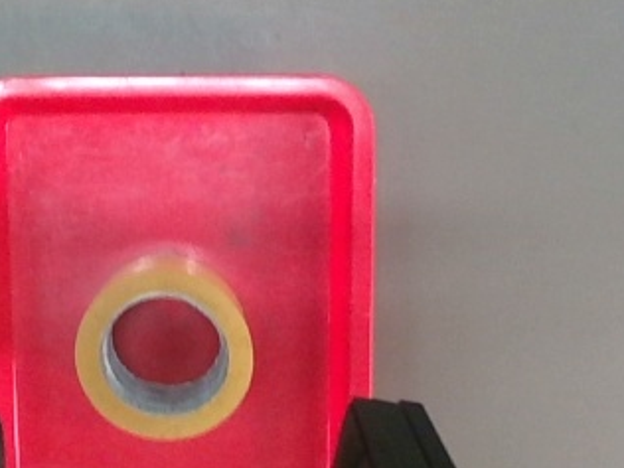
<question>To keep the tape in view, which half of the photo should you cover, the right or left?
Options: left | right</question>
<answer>right</answer>
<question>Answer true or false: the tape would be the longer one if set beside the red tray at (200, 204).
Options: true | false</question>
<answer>false</answer>
